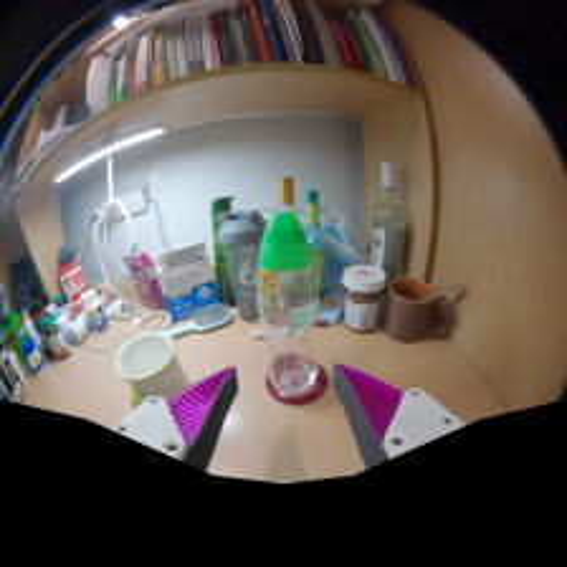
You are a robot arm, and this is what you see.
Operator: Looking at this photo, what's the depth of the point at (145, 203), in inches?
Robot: 22.1in
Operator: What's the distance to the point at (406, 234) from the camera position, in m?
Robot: 0.402m
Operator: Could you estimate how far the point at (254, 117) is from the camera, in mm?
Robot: 525mm
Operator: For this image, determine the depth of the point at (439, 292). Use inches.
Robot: 12.0in
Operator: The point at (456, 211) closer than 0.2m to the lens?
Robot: no
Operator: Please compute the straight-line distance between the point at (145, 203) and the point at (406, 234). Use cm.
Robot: 71.9cm
